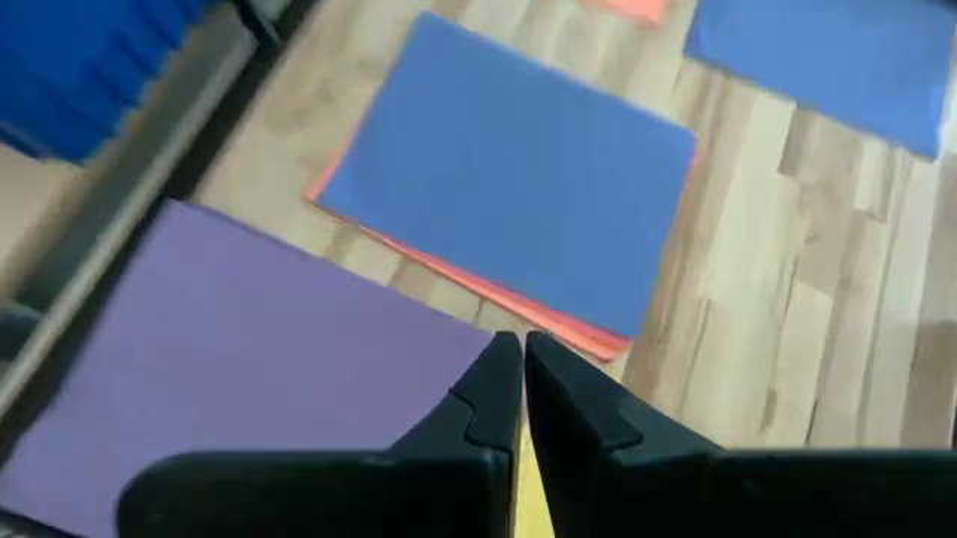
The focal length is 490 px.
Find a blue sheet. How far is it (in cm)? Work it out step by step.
Location: (510, 171)
Edges: (371, 108), (664, 240)
Size in the image = sqrt((664 - 371)^2 + (240 - 108)^2) = 321 px
True size: about 30.5 cm
Distance = focal length * true size / size in the image = 490 * 30.5 / 321 = 46.6 cm
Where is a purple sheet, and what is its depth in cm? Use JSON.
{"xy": [254, 351], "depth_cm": 38.5}
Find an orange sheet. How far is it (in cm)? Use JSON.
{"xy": [600, 342], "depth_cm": 42.9}
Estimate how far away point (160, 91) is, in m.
0.421
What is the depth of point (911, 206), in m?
0.513
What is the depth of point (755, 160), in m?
0.499
